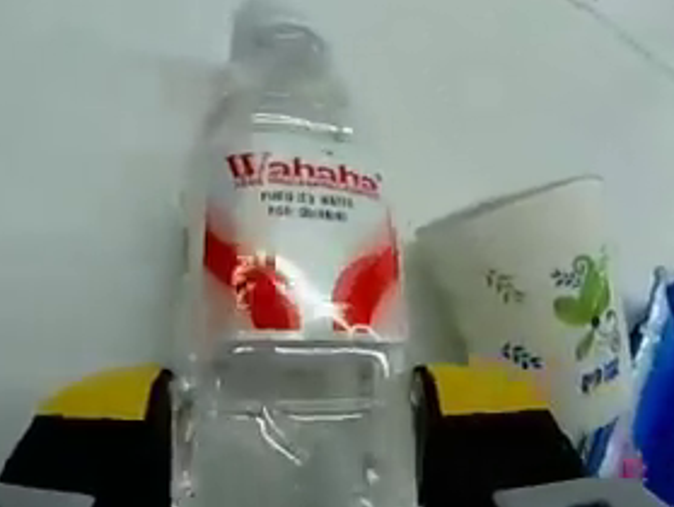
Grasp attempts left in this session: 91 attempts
How far into the scene is the paper cup @ (544, 293), counting from the camera (mm)?
approx. 143 mm
Please determine how far apart the paper cup @ (544, 293) and pixel (129, 88) are. Measure in mm.
approx. 153 mm
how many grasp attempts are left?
There are 91 attempts left.
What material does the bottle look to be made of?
It looks like clear plastic.
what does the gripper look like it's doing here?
It seems to be grasping a bottle of water.
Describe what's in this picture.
A clear bottle with a red and white Wahaha label sits between two black and yellow gripper fingers, with a white leaf-patterned cup and something blue to the right.
